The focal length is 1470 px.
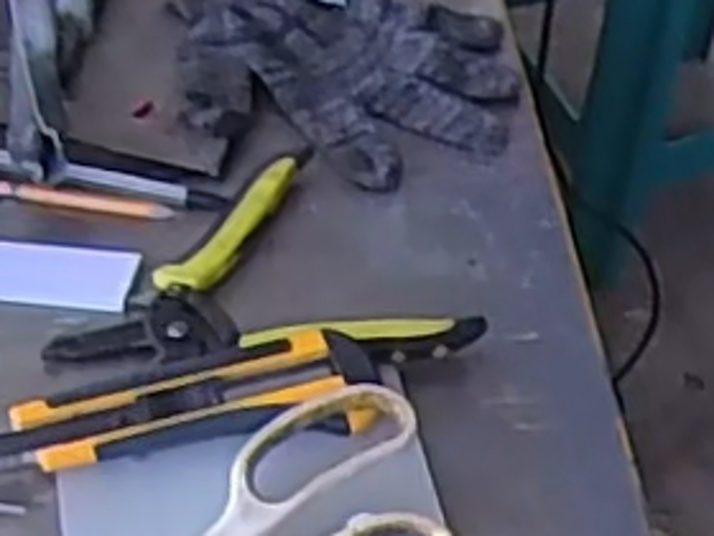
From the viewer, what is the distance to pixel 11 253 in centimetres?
63.7

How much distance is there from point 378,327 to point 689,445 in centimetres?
98.0

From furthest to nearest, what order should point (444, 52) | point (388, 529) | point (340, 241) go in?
point (444, 52) → point (340, 241) → point (388, 529)

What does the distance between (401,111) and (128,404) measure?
0.744 feet

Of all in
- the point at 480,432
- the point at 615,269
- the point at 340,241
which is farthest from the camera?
the point at 615,269

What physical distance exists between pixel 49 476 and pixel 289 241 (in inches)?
6.41

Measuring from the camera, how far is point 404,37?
0.748m

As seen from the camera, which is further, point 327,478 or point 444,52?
point 444,52

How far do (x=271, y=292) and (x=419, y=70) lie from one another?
16.3cm

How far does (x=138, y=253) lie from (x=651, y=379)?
1034 millimetres

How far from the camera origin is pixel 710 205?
5.983 feet

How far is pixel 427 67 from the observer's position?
72.8cm

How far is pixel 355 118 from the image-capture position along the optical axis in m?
0.707

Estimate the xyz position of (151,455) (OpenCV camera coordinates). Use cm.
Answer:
(-7.7, 7.0, 55.5)

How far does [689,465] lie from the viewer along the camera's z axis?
4.890 feet

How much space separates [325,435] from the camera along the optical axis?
0.562 meters

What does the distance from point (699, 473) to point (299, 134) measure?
0.914 meters

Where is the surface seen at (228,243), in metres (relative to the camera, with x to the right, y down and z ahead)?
(-0.055, -0.010, 0.636)

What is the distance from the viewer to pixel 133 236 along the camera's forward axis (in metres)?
0.651

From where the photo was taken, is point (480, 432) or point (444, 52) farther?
point (444, 52)

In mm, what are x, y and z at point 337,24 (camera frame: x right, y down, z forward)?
(-10, -124, 754)

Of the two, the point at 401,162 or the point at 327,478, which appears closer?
the point at 327,478

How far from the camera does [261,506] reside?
1.732 feet
